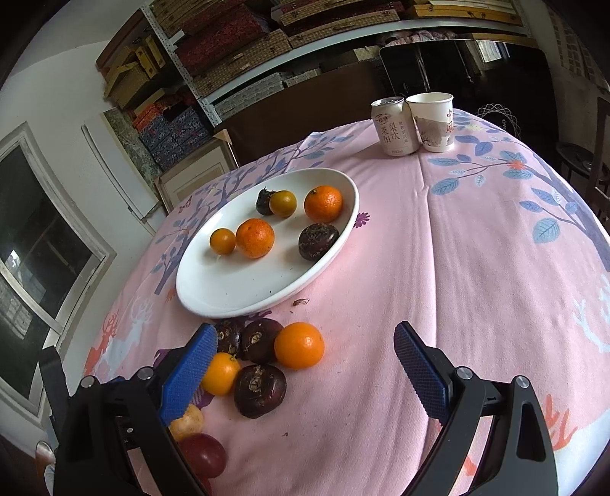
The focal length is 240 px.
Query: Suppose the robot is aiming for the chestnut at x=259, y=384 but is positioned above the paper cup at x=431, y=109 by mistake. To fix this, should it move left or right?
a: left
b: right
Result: a
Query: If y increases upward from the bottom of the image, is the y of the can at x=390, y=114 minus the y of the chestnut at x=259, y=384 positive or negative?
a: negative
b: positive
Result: b
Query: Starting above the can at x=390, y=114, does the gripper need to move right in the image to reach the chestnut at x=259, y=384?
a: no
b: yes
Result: a
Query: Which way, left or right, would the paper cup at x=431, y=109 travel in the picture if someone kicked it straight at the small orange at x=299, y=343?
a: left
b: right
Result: a
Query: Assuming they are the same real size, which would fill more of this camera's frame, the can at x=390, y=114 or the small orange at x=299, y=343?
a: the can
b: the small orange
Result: b
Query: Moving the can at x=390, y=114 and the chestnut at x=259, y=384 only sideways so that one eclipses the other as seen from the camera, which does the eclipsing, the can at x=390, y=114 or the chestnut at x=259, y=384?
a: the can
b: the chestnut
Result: b
